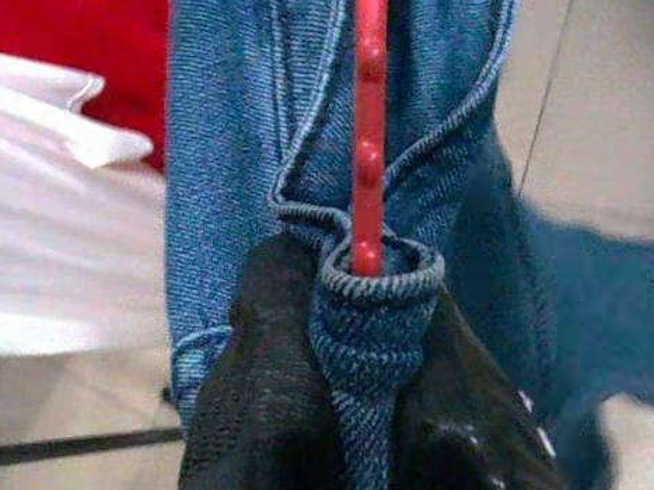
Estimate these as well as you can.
Roughly how much farther back than the surface at (x=399, y=487) is the surface at (x=234, y=202)?
(A) 41 mm
(B) 20 mm
Answer: A
In this picture, how far from the camera is the surface at (x=401, y=206)?
(A) 216 mm
(B) 98 mm
Answer: B
What's the straight distance from the surface at (x=399, y=487) over to the surface at (x=401, y=206)?
(A) 50 mm
(B) 14 mm
(C) 27 mm
(D) 92 mm
Answer: A
Can you tell how far the surface at (x=209, y=352) is from the camera?
(A) 133 mm
(B) 67 mm
(C) 94 mm
Answer: C
From where this photo was taken, how far away is the surface at (x=62, y=249)?
(A) 625 mm
(B) 1332 mm
(C) 293 mm
Answer: A
Find the real distance, not the image one, between the surface at (x=234, y=202) and the surface at (x=182, y=233). In millimetres, please.
Answer: 11 mm.
